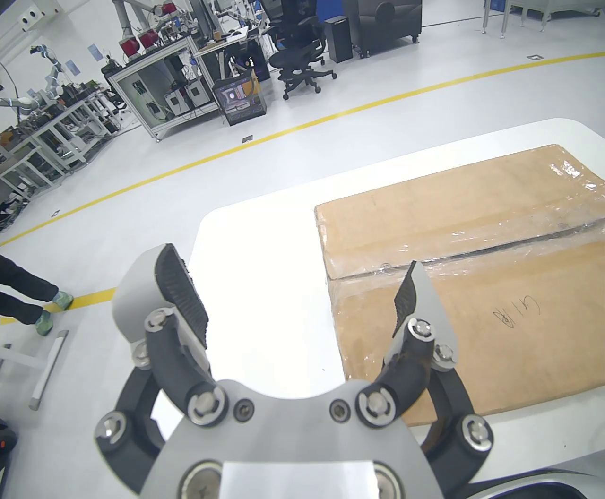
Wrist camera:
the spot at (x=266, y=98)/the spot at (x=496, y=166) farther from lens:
spot at (x=266, y=98)
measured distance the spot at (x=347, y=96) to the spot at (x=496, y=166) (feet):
8
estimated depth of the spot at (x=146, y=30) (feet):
9
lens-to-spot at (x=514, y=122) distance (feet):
5
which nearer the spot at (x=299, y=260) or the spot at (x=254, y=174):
spot at (x=299, y=260)
